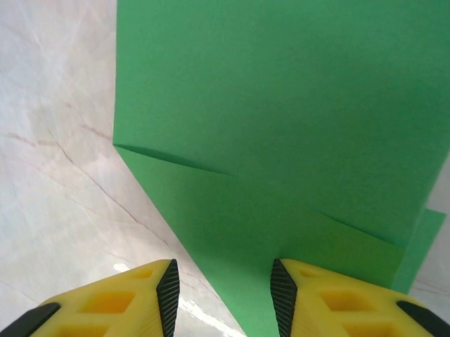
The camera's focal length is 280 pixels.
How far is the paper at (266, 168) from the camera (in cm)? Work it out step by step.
Real size ~ 9.5 cm
Edge pixels: (129, 168), (439, 168)
Apparent size = 439 - 129 = 310 px
Depth = focal length * real size / apparent size = 280 * 9.5 / 310 = 8.6 cm
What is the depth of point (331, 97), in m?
0.075
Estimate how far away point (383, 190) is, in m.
0.076
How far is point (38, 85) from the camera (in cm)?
10.5
